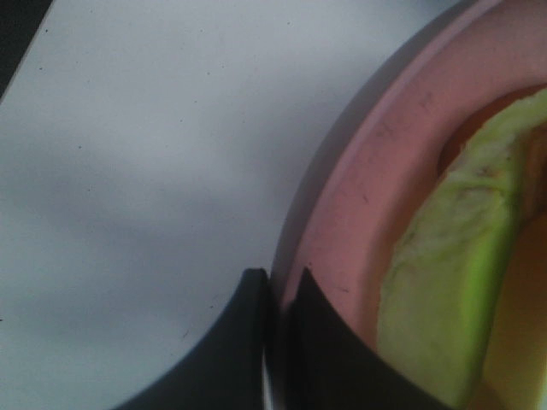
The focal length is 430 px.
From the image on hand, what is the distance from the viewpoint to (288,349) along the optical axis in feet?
0.33

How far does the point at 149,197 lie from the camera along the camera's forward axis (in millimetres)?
224

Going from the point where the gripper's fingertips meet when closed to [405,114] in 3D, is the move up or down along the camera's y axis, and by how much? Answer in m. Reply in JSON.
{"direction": "up", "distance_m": 0.052}

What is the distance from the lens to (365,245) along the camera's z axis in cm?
13.0

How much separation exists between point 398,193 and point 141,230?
5.82 inches

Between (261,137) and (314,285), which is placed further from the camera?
(261,137)

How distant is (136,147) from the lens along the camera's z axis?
0.698 feet

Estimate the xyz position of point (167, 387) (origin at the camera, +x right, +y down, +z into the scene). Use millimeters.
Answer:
(-16, 30, 65)

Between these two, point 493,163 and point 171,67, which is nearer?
point 493,163

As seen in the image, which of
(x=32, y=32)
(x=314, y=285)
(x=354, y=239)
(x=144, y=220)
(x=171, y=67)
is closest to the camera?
(x=314, y=285)

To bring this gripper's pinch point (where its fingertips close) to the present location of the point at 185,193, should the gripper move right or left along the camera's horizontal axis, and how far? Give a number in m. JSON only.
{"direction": "left", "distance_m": 0.047}

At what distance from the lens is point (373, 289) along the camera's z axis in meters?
0.14

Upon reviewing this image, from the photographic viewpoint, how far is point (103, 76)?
0.20 meters

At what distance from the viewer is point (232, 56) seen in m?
0.21

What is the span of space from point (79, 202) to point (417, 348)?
0.17 metres

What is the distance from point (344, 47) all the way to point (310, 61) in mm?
21

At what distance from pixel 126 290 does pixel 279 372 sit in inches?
6.34

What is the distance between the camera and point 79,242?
218mm

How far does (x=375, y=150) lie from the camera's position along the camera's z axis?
12.1 centimetres

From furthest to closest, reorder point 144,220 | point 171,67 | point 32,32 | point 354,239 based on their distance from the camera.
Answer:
point 144,220, point 171,67, point 32,32, point 354,239

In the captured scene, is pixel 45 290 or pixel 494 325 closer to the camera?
pixel 494 325

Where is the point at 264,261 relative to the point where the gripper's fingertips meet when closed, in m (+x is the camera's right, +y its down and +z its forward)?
(-0.006, 0.014, 0.143)

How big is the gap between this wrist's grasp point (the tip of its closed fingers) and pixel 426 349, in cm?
4.9

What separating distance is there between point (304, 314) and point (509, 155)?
0.257 feet

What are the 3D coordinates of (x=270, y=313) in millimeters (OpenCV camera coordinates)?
(-1, 30, 101)

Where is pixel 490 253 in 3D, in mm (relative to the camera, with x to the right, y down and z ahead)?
(61, 18, 121)

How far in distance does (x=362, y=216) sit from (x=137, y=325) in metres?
0.17
